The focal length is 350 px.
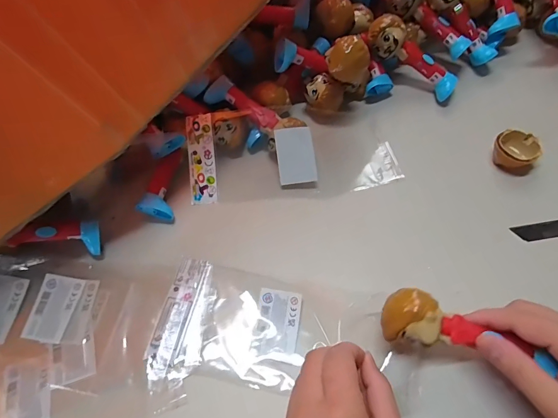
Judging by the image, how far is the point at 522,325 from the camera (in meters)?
0.254

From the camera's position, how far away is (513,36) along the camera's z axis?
48.7cm

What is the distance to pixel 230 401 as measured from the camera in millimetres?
291

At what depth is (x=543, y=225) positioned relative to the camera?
0.352m

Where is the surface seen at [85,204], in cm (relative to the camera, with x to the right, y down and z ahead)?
(-19.8, -0.5, 36.0)

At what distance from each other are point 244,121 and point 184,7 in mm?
154

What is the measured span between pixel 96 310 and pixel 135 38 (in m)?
0.243

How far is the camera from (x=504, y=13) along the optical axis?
44.5cm

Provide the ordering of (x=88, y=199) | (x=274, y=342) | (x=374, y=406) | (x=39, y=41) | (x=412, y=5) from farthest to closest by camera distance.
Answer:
(x=412, y=5) → (x=88, y=199) → (x=274, y=342) → (x=374, y=406) → (x=39, y=41)

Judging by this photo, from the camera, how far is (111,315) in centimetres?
32.9

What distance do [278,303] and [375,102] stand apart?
287 mm

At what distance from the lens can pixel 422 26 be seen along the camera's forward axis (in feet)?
1.470

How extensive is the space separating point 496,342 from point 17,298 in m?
0.415

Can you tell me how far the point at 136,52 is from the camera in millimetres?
262

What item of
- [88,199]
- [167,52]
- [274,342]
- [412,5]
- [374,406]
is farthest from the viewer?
[412,5]

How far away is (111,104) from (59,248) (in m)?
0.191

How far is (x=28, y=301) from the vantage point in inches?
13.21

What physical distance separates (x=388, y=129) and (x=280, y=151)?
14.1cm

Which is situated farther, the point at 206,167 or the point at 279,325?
the point at 206,167

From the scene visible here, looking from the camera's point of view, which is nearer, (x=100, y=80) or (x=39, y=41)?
(x=39, y=41)

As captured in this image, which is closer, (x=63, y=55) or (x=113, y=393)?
(x=63, y=55)

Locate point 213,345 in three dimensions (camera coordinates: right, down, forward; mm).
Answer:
(-58, 122, 312)

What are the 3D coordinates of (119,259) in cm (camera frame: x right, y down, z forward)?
(-16.4, 5.1, 36.2)
